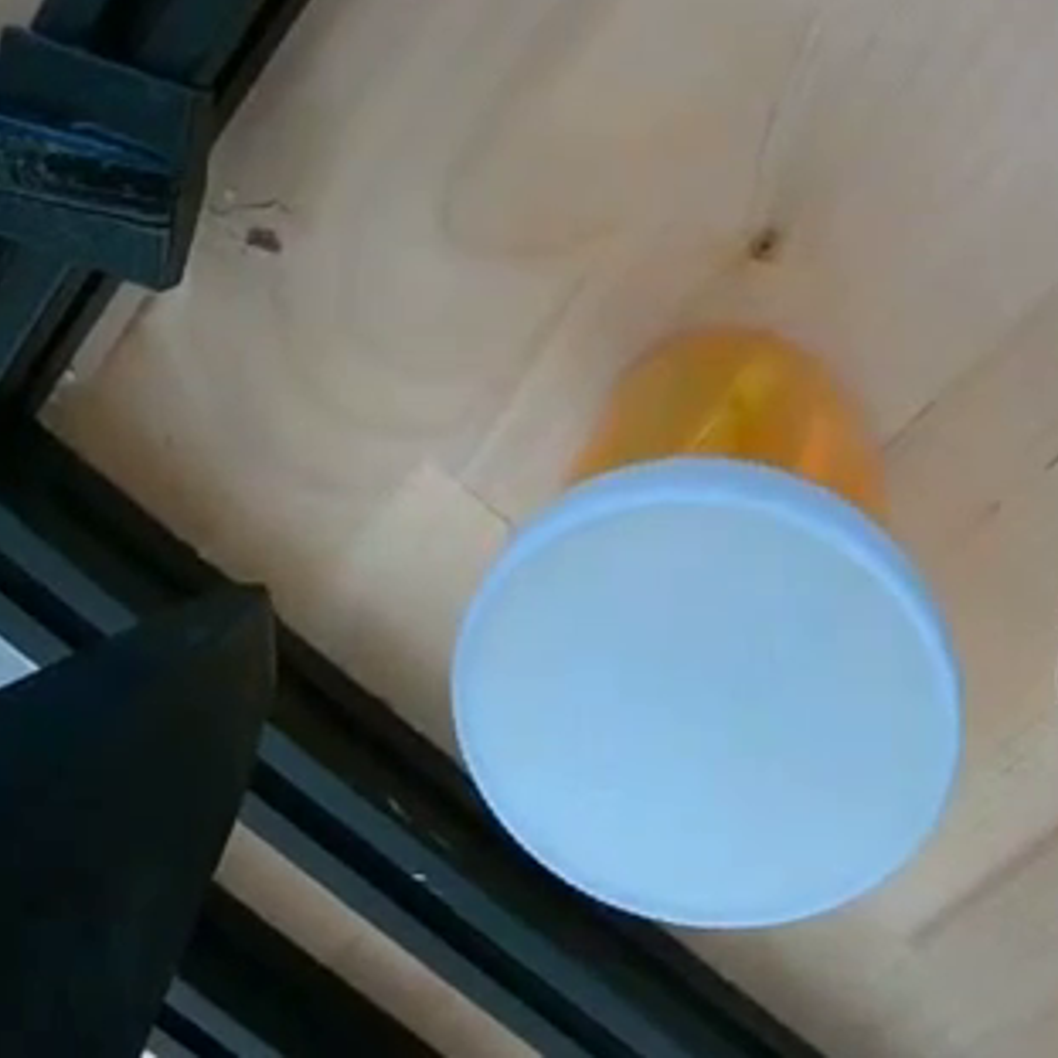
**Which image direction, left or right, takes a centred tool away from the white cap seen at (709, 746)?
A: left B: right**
A

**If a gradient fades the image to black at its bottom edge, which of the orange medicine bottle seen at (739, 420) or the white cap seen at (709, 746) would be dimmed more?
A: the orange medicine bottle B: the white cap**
B

